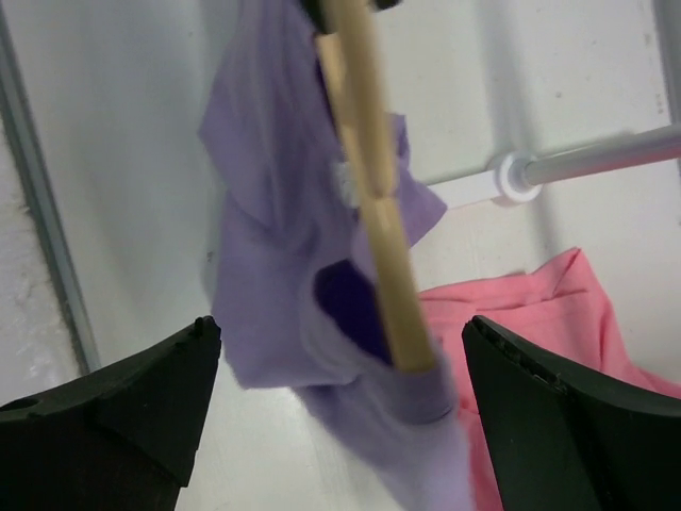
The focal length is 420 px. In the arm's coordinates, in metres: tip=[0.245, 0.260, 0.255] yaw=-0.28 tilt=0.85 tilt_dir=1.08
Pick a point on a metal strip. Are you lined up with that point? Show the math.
Metal strip: pixel (15, 111)
Going straight down, the gripper lands at: (277, 279)
Error right in the picture ≈ -0.222 m
Error up in the picture ≈ 0.149 m
Picture right, in the arm's axes = (cos(yaw), sin(yaw)) = (cos(-0.28), sin(-0.28)) = (0.961, -0.276)
Picture up, in the arm's axes = (-sin(yaw), cos(yaw)) = (0.276, 0.961)
Move = error right × picture right + error up × picture up = -0.222 × (0.961, -0.276) + 0.149 × (0.276, 0.961) = (-0.172, 0.204) m
New position = tip + move = (0.245, 0.260) + (-0.172, 0.204) = (0.073, 0.464) m
Length of the move = √((-0.172)² + 0.204²) = 0.267 m
Lined up (within 0.02 m)? 0.267 ≥ 0.02, so no
